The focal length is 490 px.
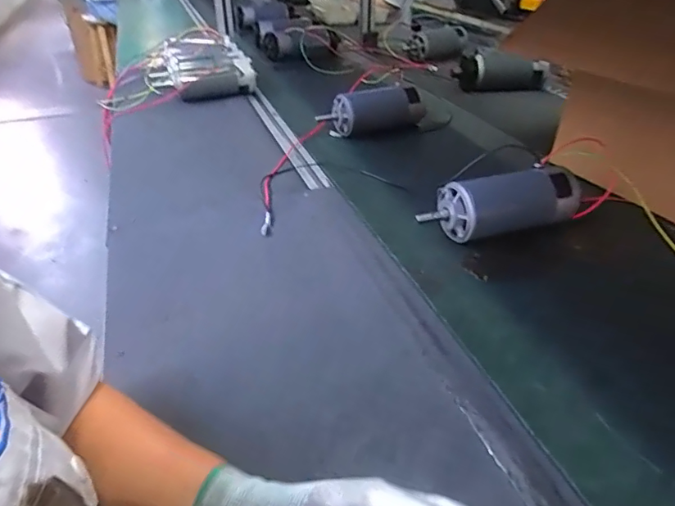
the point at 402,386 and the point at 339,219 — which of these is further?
the point at 339,219

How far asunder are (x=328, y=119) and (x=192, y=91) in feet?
1.36

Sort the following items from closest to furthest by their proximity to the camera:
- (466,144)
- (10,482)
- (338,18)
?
(10,482) → (466,144) → (338,18)

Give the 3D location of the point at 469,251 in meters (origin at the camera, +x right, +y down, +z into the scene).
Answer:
(0.179, -0.002, 0.661)

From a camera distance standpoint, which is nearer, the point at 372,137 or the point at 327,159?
the point at 327,159

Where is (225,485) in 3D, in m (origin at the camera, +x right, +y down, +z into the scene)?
(-0.066, 0.138, 0.291)

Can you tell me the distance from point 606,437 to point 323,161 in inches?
25.15

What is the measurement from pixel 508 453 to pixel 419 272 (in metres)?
0.26

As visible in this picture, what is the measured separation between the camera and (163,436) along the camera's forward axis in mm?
328

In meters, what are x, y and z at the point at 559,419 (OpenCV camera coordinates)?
(0.195, 0.146, 0.428)

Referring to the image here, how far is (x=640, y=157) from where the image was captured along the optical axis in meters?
0.66

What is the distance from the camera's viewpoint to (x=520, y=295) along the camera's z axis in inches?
22.83

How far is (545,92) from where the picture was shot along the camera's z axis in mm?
1260

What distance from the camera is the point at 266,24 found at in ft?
5.57

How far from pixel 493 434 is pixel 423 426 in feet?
0.19

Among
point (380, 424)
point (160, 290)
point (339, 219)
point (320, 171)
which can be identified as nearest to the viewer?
point (380, 424)

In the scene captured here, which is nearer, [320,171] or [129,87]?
[320,171]

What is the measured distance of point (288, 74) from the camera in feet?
4.85

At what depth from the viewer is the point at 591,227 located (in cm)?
72.2

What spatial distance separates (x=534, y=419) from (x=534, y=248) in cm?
29.5

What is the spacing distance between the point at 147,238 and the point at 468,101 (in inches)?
34.59

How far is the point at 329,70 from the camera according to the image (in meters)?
1.45

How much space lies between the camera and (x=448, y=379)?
1.528 ft
